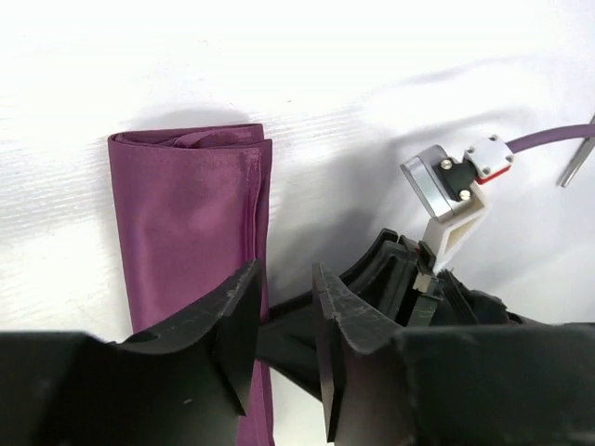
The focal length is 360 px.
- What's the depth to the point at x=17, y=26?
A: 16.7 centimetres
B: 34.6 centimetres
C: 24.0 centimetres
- A
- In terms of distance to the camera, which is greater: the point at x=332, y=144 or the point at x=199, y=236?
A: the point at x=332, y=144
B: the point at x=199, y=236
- A
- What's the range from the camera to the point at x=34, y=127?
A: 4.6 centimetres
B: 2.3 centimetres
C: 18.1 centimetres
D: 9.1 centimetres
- C
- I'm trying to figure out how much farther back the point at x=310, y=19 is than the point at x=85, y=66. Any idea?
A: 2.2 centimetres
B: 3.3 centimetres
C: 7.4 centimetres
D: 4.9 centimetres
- B
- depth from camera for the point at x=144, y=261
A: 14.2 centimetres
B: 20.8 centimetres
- B
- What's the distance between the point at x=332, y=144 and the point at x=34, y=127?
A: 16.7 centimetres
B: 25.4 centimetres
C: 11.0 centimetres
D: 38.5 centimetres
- A
